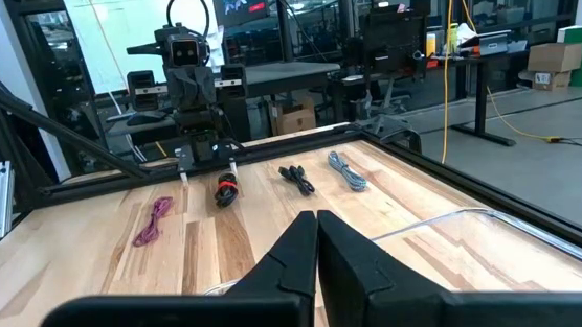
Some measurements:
In the real scene, the spot at pixel (76, 6) and the spot at pixel (315, 251) are separated by 3.2m, point to point.
The camera sees the spot at pixel (539, 188) at a depth of 2.1m.
In terms of distance to the camera, between the spot at pixel (452, 134) and the spot at pixel (220, 137) the larger belongs to the spot at pixel (452, 134).
The straight-line distance between the spot at pixel (220, 137) and the spot at pixel (452, 134) is 3.0m.
A straight line from the spot at pixel (264, 188) to the spot at pixel (519, 141) would be 3.0m long.
